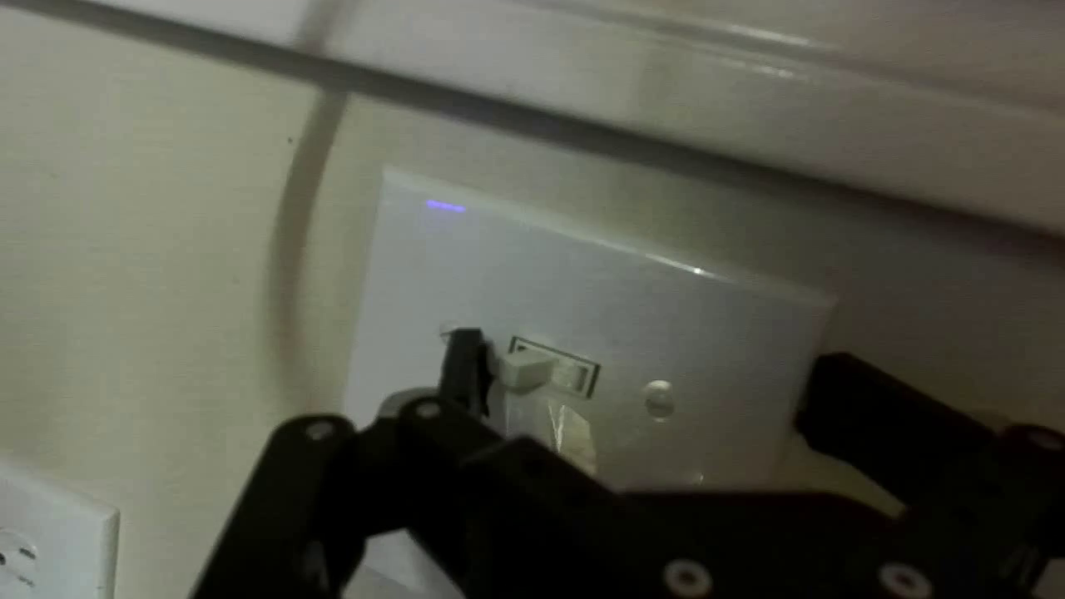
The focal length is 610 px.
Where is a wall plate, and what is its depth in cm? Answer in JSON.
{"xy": [704, 327], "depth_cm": 15.2}
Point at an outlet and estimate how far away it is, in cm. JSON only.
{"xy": [56, 525], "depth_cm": 23.5}
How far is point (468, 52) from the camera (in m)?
0.15
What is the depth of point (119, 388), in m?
0.22
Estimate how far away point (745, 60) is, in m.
0.13
